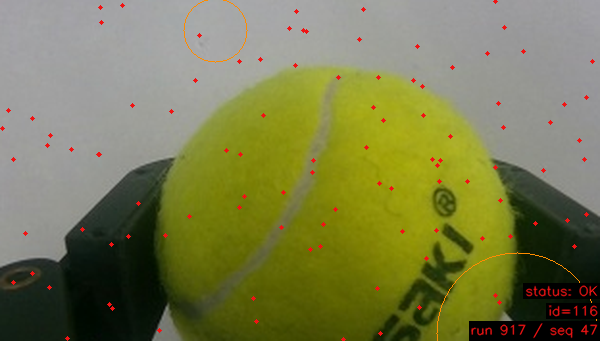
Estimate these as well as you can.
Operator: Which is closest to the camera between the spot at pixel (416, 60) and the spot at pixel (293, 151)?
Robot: the spot at pixel (293, 151)
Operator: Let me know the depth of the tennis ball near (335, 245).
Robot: approximately 59 mm
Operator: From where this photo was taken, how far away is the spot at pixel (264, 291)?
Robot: approximately 61 mm
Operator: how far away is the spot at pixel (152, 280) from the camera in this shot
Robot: approximately 81 mm
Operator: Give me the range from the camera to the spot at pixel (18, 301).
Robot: approximately 62 mm
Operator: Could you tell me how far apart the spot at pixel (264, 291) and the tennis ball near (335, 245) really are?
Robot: approximately 13 mm
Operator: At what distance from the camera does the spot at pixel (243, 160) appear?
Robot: approximately 65 mm
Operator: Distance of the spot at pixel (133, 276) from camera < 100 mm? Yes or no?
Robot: yes
